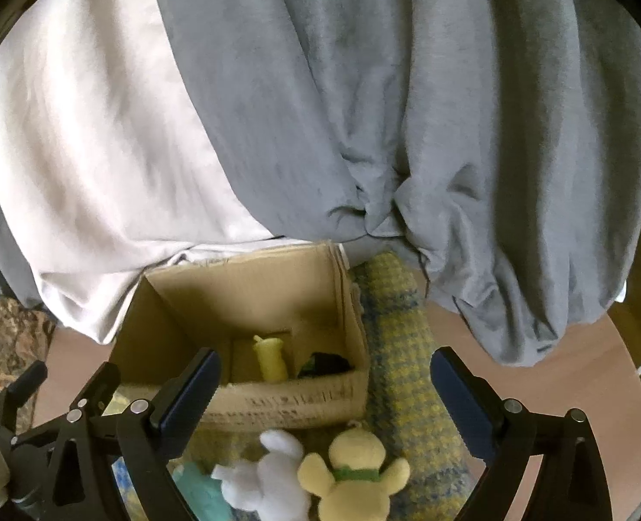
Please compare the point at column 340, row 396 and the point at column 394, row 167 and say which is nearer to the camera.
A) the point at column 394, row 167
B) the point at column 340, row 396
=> B)
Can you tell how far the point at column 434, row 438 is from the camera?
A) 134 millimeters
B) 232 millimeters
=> B)
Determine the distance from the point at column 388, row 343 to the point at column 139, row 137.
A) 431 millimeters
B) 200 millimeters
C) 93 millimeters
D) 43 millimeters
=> A)
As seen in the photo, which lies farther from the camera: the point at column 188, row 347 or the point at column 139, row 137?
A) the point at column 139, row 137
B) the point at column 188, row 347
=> B)
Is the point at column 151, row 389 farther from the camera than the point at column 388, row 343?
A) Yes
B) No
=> B)
